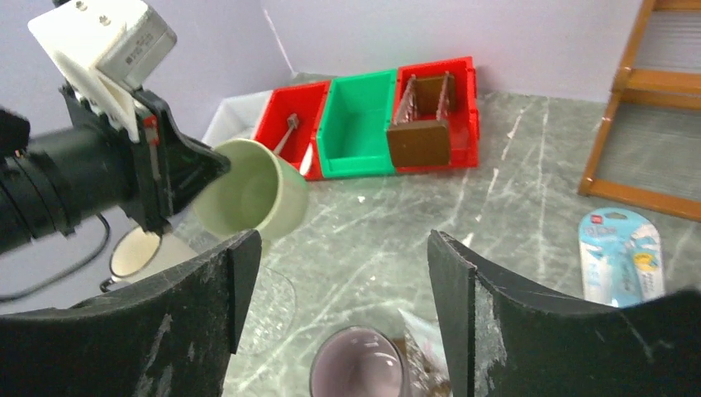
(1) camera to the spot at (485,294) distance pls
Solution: The depth is 8.4 cm.
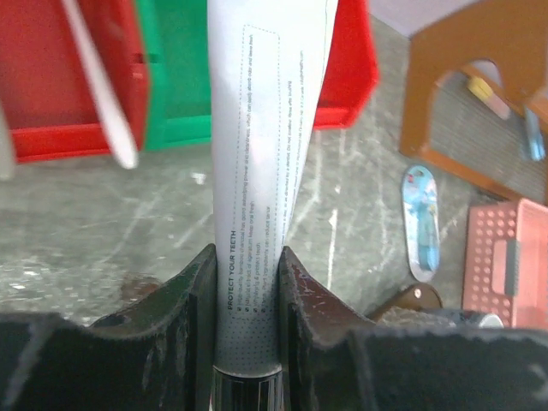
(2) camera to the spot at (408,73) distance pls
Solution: The depth is 53.4 cm.
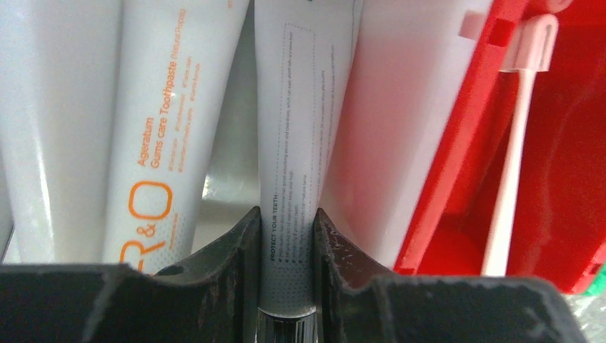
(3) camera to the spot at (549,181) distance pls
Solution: The depth is 16.3 cm.
